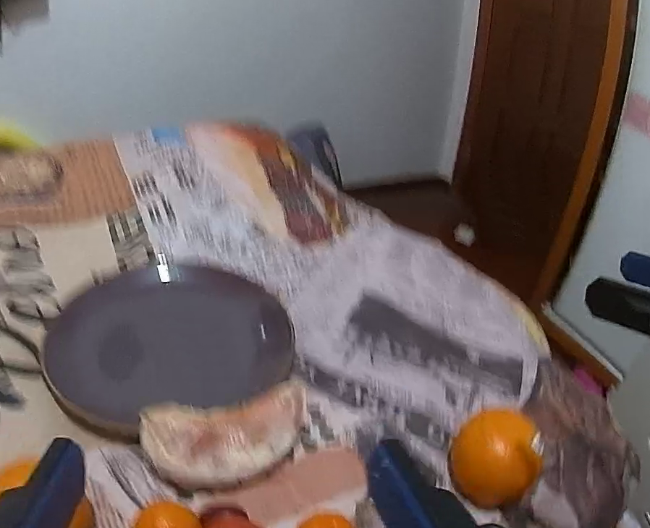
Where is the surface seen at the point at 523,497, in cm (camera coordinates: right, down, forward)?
(15.5, 15.9, 27.0)

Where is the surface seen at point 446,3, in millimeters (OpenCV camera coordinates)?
(652, -1270, 1854)

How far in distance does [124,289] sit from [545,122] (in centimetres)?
201.0

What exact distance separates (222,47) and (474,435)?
1450 mm

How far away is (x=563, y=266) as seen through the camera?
4.320ft

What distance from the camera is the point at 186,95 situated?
4.501 feet

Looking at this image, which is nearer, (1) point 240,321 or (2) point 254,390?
(2) point 254,390

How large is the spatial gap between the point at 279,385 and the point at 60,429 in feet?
0.502

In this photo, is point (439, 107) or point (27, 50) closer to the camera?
point (27, 50)

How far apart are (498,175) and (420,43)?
28.80 inches

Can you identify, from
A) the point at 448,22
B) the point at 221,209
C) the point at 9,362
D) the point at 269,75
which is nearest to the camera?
the point at 9,362

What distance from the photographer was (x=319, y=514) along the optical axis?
20.5 centimetres

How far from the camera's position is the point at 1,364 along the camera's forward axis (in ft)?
0.888

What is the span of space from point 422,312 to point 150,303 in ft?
0.833

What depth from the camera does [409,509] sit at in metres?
0.088

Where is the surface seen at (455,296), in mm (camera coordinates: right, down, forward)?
(142, 31, 467)

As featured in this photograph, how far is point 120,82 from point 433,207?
1574mm

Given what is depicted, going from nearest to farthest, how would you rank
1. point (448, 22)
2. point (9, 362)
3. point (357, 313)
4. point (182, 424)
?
point (182, 424) → point (9, 362) → point (357, 313) → point (448, 22)

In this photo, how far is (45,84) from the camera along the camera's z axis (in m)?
1.059

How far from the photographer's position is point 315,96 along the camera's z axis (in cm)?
169.9

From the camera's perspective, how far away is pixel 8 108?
101.4cm

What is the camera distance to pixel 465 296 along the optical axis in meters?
0.472
